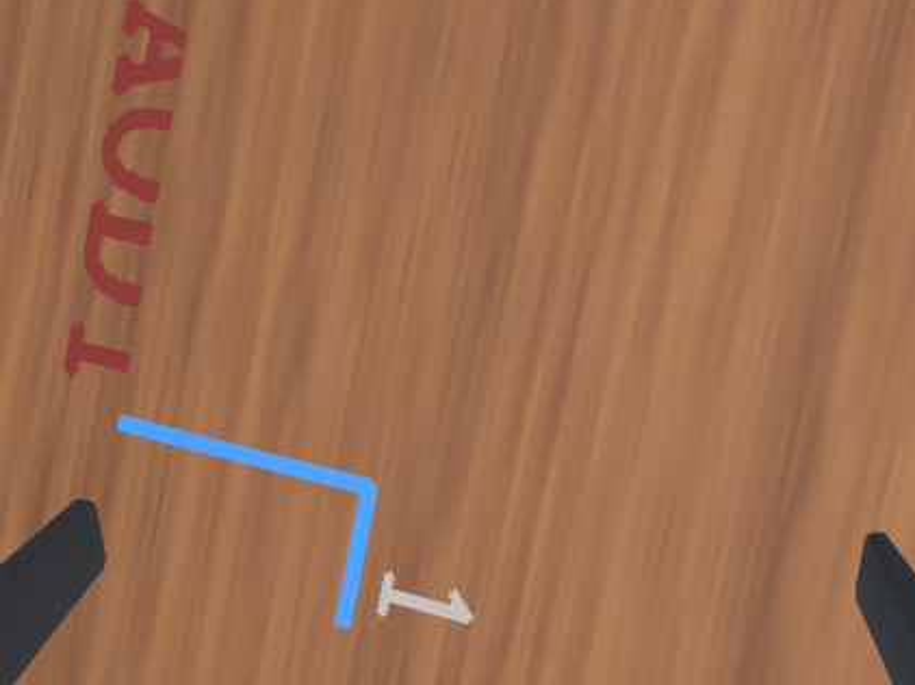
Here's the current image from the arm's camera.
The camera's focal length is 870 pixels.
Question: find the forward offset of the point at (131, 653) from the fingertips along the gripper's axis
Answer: 0.015 metres

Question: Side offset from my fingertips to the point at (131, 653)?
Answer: Left: 0.060 metres

